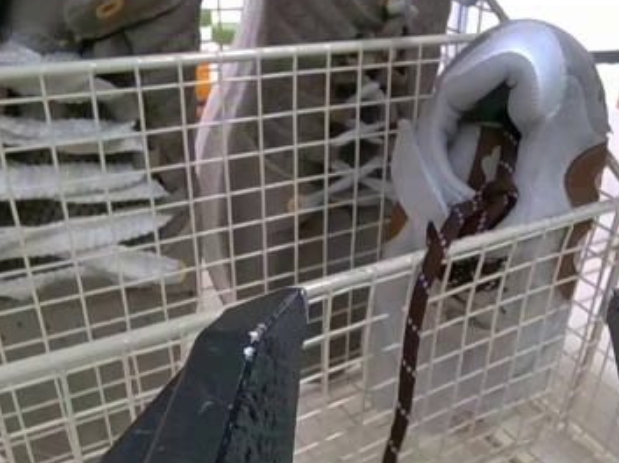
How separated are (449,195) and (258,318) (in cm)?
14.0

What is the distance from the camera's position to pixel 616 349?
97 mm

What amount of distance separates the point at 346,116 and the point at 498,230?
0.080 m

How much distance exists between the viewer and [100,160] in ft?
0.718

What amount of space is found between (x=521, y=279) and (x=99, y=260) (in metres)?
0.136

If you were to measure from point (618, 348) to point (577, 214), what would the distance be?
0.119 m

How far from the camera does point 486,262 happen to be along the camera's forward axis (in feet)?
0.700

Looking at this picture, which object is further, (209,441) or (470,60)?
(470,60)

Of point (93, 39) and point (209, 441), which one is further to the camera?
point (93, 39)

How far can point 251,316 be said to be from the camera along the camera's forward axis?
0.277 ft

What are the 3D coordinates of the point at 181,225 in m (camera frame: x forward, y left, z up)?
(0.248, 0.044, 0.002)

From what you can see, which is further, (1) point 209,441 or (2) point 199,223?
(2) point 199,223

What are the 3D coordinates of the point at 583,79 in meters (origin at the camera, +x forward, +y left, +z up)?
(0.204, -0.084, 0.047)

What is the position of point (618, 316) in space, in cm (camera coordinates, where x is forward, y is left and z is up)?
(9.5, -4.5, -1.2)

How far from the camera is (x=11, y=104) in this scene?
0.198 metres

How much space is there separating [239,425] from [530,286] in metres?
0.177

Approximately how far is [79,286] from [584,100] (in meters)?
0.165

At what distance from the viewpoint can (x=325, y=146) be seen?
258 millimetres

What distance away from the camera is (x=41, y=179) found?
0.696 feet

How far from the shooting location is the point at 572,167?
0.208 metres

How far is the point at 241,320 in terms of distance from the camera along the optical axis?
3.28 inches
